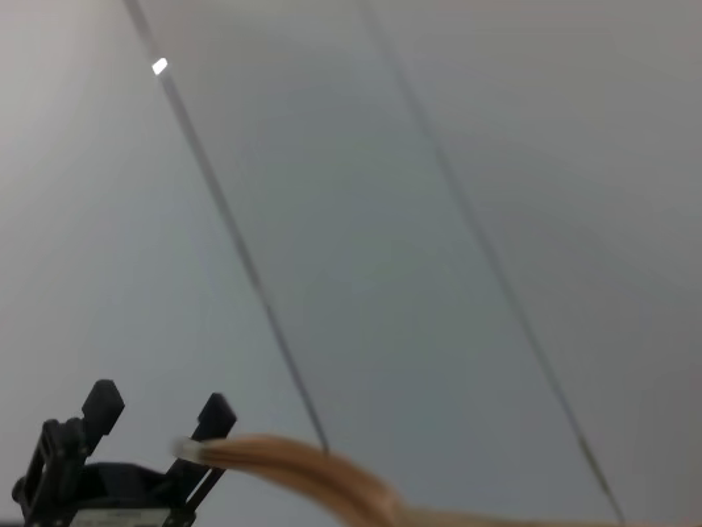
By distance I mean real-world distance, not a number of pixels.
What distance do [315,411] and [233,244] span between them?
0.806 feet

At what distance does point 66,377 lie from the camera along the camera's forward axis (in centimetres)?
90.2

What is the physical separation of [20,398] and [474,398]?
0.505 m

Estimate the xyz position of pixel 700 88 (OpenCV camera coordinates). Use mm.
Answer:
(307, -153, 709)

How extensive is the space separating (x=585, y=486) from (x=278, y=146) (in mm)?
554

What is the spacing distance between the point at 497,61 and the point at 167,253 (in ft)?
1.529

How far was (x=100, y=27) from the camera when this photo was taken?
109.8 centimetres

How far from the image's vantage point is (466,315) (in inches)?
36.59

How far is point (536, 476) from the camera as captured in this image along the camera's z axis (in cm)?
88.3

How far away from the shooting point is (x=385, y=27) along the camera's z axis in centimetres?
91.9

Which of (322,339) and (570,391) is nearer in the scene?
(570,391)

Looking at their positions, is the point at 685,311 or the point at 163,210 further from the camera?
the point at 163,210

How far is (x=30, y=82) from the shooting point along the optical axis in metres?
1.023

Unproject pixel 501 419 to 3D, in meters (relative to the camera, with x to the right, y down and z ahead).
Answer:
(0.172, 0.179, 0.908)

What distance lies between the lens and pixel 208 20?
1082mm

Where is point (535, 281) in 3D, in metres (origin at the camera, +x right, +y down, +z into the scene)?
(0.197, 0.019, 0.851)

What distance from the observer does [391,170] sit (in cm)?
94.8

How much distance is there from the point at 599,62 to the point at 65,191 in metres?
0.633

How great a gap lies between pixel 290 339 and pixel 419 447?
218 millimetres

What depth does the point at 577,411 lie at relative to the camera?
83.7 centimetres

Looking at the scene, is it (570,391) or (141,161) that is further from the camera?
(141,161)
